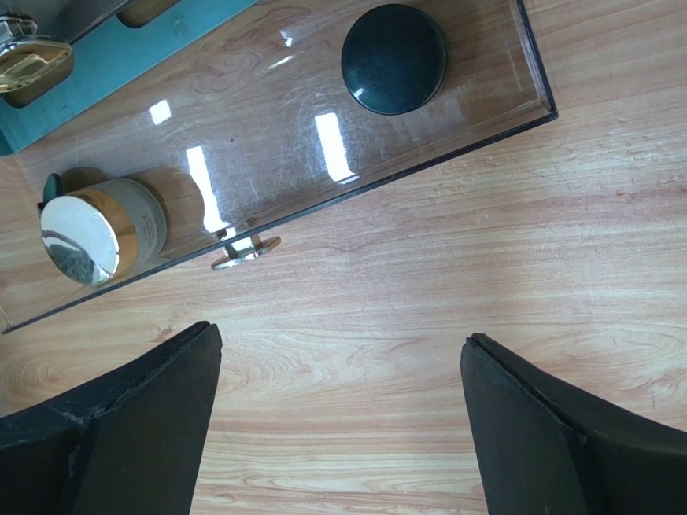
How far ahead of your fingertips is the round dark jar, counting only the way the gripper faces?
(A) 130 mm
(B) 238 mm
A

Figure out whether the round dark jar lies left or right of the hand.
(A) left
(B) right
B

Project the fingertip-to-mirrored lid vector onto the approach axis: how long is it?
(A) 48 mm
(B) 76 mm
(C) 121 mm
C

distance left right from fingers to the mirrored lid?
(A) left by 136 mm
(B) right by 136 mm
A

